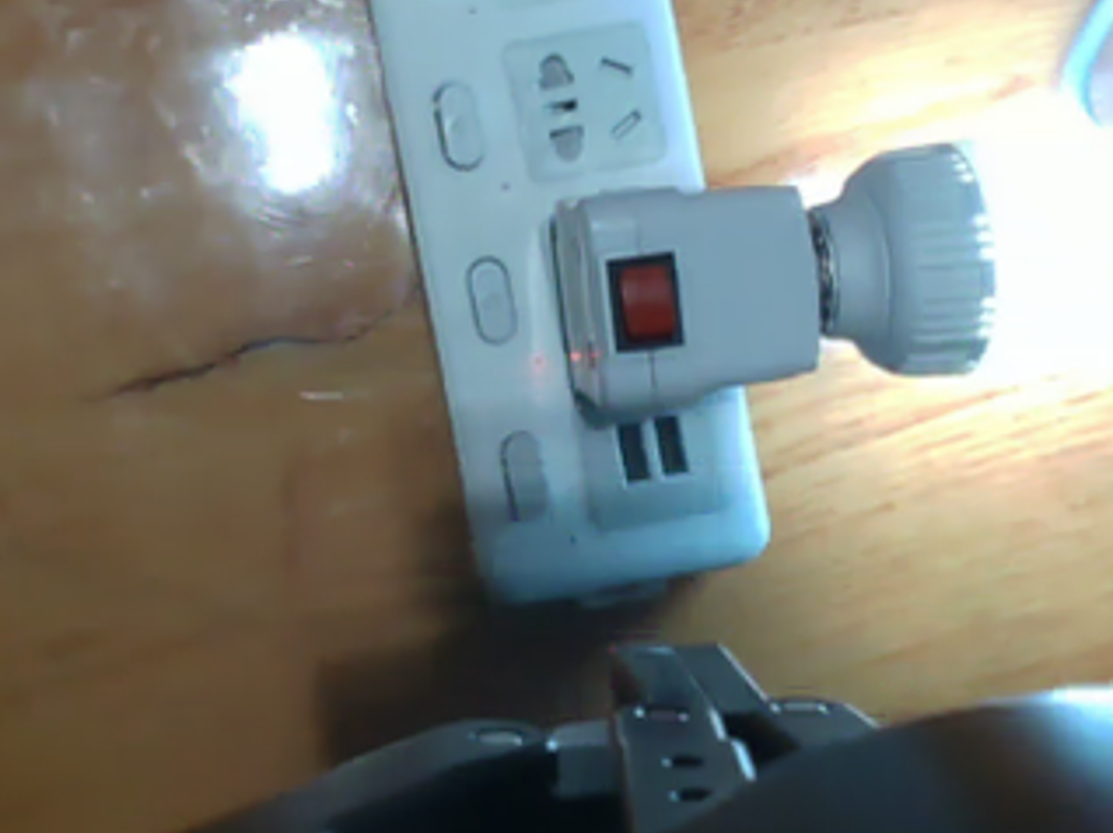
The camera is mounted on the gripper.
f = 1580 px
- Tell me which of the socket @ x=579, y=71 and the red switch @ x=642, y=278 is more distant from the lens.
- The socket sits farther back.
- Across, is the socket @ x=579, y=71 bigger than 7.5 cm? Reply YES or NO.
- NO
